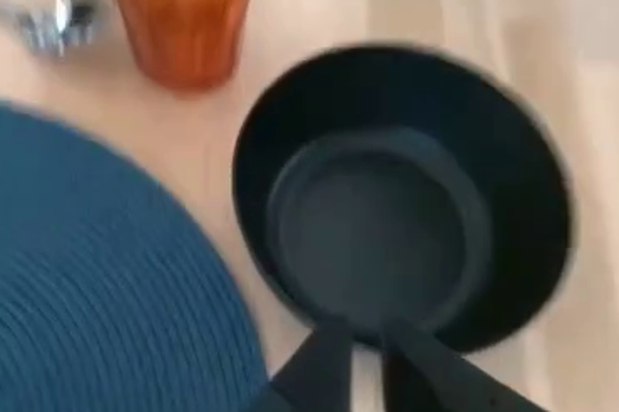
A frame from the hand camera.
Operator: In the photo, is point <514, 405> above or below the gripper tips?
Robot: In the photo, point <514, 405> is below the gripper tips.
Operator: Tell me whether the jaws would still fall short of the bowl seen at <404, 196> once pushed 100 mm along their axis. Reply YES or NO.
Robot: YES
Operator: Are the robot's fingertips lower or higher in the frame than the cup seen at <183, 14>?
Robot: In the frame, the robot's fingertips appear lower than the cup seen at <183, 14>.
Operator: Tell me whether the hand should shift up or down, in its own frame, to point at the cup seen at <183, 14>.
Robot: In the gripper's own frame, pointing straight at the cup seen at <183, 14> requires the gripper to move up.
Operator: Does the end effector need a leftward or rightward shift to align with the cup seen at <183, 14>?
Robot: Left, judging by the image.
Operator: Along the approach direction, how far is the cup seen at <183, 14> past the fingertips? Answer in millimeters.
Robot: 215 mm from the fingertips.
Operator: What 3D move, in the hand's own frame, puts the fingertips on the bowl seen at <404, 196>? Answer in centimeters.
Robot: Shift 5.0 cm to the right, 2.8 cm down and 22.6 cm forward.
